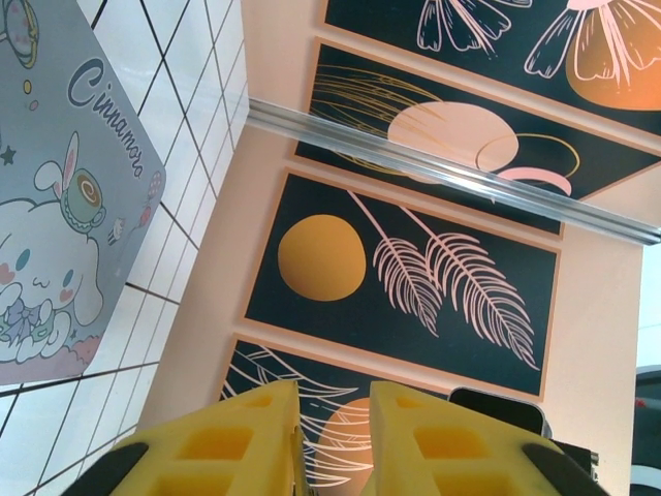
Distance of pixel x=175, y=92 from camera < 0.56 m?
=> Yes.
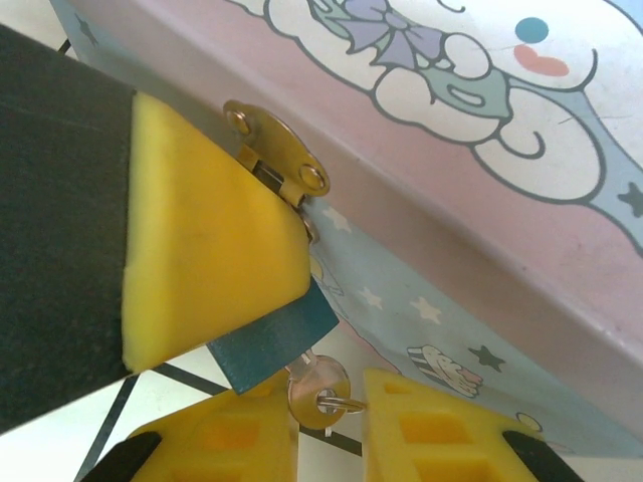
Distance of pixel x=176, y=87 from camera < 0.04 m?
=> No.
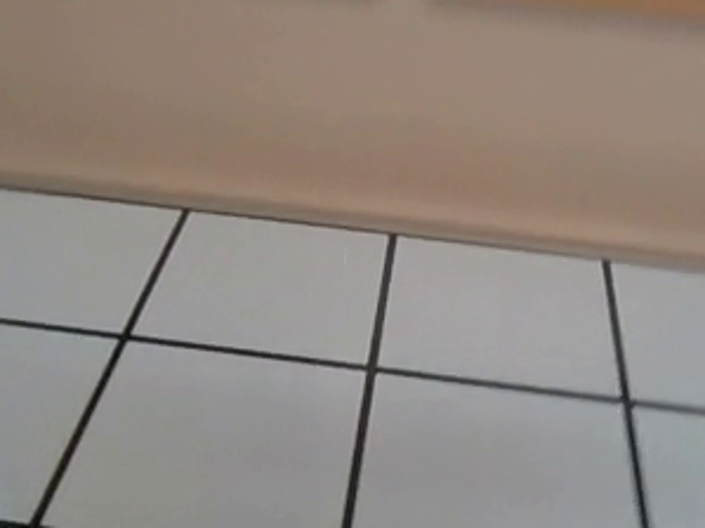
Distance of pixel x=340, y=404 from camera < 0.14 m?
=> No.
